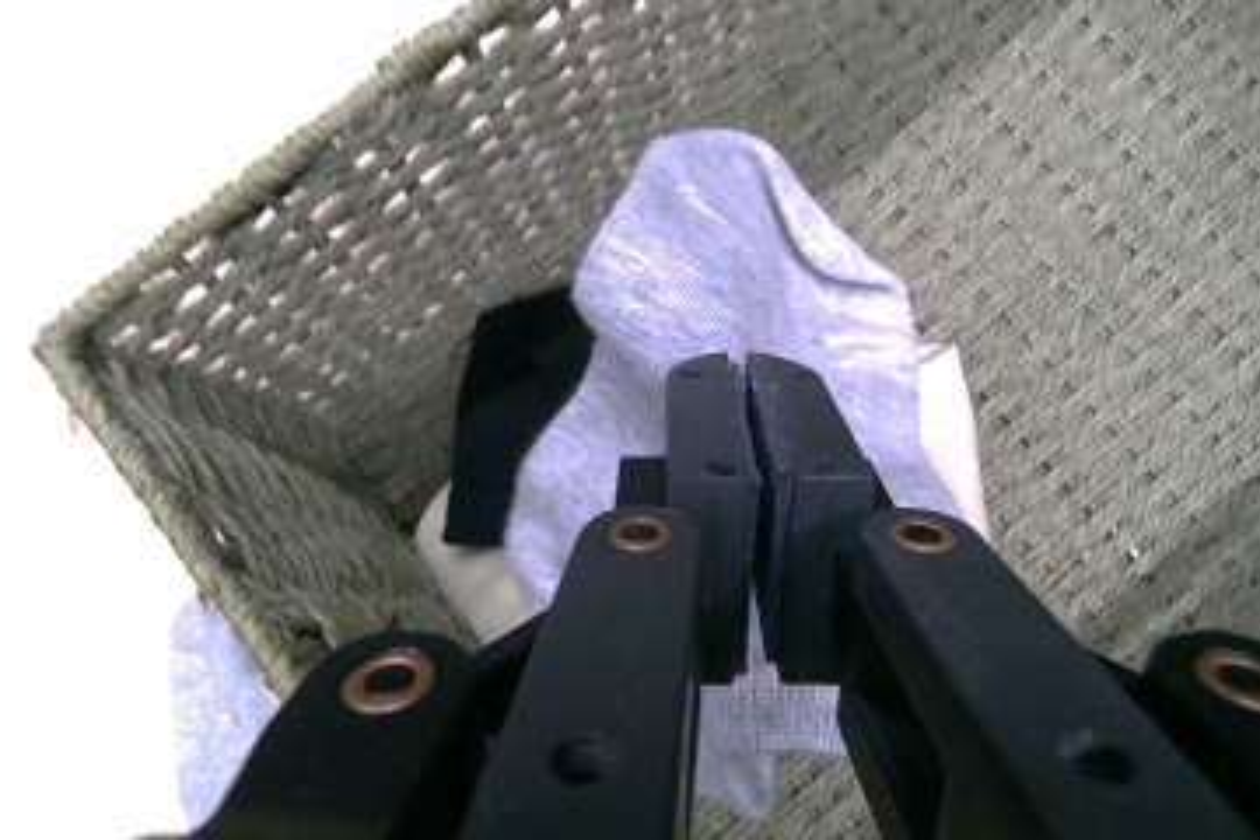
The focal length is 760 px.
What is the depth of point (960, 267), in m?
0.263
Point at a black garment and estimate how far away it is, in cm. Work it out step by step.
Position in the image: (533, 341)
Edge pixels: (482, 543), (544, 295)
Span in the image = sqrt((544 - 482)^2 + (543 - 295)^2) = 256 px
Real span: about 8.1 cm
Depth = focal length * real span / span in the image = 760 * 8.1 / 256 = 24.0 cm
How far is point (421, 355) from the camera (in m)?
0.261
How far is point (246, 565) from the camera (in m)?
0.156
